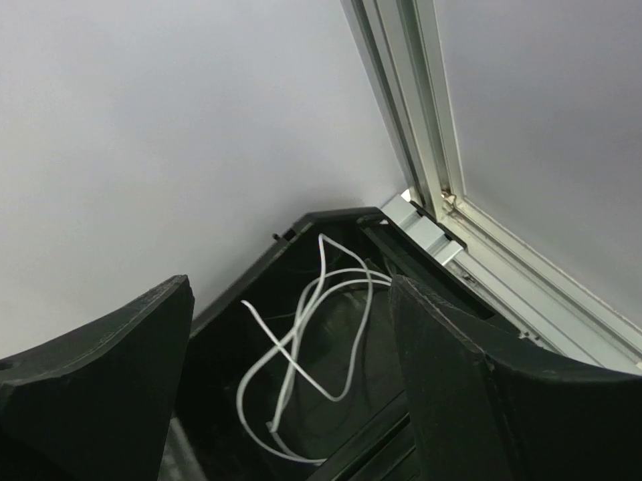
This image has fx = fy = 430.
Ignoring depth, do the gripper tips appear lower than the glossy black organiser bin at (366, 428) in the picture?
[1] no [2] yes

1

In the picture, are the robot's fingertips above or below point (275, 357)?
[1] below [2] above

2

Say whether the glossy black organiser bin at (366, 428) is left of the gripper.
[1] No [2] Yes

1

